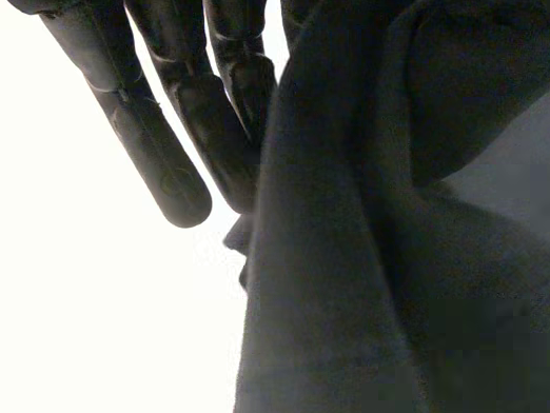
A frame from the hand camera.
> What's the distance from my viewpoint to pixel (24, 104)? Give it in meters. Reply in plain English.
Pixel (24, 104) appears at a camera distance of 0.576 m.
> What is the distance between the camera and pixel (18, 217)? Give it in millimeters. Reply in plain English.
The depth of pixel (18, 217) is 581 mm.
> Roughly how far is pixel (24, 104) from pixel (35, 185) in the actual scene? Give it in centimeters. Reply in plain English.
The distance separating pixel (24, 104) and pixel (35, 185) is roughly 11.2 cm.
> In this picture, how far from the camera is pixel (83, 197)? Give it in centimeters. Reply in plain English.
The distance between the lens and pixel (83, 197) is 54.3 cm.
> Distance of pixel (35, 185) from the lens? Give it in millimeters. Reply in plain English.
In this image, the depth of pixel (35, 185) is roughly 602 mm.
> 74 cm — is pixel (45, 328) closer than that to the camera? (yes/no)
Yes
